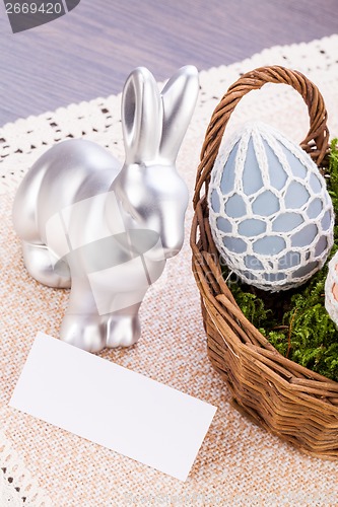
Is the basket handle at pixel (256, 83) more distant from the camera than 100 centimetres? (Y/N) N
Is the white lace net on egg at pixel (269, 209) more distant from the camera than 20 centimetres? (Y/N) Y
Is the silver bunny figurine at pixel (111, 212) more distant from the camera than 100 centimetres? (Y/N) N
Is the white paper card at pixel (113, 406) more distant from the camera than 30 centimetres? (Y/N) Y
Is pixel (273, 173) more distant from the camera than 20 centimetres? (Y/N) Y
Is pixel (11, 92) more distant from the camera than 100 centimetres? (Y/N) N
Guess how far pixel (177, 356) is from the lens. 53.9 centimetres
